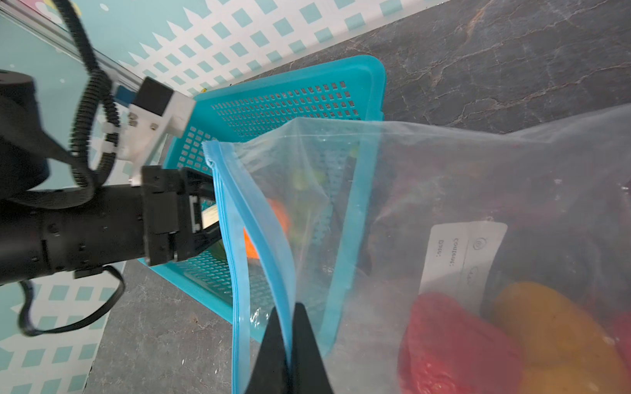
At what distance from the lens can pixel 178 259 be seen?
0.607 ft

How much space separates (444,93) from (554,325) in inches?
8.90

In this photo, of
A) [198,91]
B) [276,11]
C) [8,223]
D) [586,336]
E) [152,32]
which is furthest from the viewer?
[198,91]

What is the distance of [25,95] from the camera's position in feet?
0.416

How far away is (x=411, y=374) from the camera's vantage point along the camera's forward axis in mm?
215

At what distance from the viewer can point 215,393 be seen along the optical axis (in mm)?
363

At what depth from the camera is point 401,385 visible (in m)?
0.219

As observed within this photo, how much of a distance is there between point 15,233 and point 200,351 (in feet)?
1.056

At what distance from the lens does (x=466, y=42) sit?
315 millimetres

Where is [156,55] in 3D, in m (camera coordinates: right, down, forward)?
(-0.383, -0.318, 0.563)

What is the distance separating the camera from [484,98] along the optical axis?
290 millimetres

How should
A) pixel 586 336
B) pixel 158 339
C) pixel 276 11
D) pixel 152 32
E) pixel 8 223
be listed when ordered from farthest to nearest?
1. pixel 152 32
2. pixel 158 339
3. pixel 276 11
4. pixel 586 336
5. pixel 8 223

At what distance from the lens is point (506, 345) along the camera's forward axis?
19.6cm

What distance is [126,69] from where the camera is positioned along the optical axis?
61.8 cm

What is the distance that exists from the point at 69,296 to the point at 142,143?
606 mm

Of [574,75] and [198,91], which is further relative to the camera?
[198,91]

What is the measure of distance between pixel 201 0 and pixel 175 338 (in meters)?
0.550

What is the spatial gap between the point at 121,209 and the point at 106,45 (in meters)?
0.618

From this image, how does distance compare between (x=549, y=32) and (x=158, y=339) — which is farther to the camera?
(x=158, y=339)

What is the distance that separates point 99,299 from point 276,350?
776 mm

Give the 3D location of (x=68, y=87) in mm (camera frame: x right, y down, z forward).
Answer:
(-586, -242, 539)

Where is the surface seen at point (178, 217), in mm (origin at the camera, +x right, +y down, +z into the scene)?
(-102, 14, 184)

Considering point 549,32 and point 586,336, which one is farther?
point 549,32
